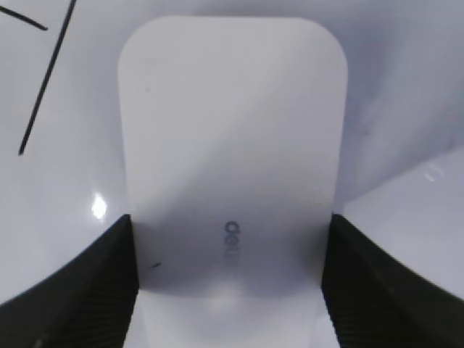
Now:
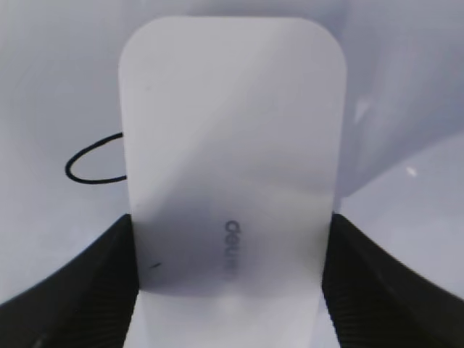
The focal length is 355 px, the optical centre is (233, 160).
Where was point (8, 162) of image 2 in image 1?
[62, 146]
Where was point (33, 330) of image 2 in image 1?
on the gripper
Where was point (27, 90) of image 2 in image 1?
[88, 75]
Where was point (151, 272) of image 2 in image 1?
moved
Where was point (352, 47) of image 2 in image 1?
[420, 44]
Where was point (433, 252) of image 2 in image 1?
out of view
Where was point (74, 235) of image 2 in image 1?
hidden
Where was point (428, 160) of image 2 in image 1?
out of view
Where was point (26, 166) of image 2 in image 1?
[79, 151]
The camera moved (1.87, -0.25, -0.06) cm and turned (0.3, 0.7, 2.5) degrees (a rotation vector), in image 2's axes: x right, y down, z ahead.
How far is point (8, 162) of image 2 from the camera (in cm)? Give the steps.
Same point in image 1: (62, 146)
Lens distortion: small
Without the rotation = (62, 146) rotated by (-0.3, -0.7, -2.5) degrees = (56, 155)
Parallax in x = 56 - 8 = 48 px
Pixels from centre = 56 - 233 = -177 px
Depth = (focal length * move right - pixels from centre * move ahead) / parallax = (355 * 1.87 - (-177) * (-0.06)) / 48 = (663.85 - 10.62) / 48 = 653.23 / 48 = 13.6 cm
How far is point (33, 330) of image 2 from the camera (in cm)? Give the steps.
Same point in image 1: it moves with the camera, so can't triangulate
Estimated depth ≈ 6.1 cm
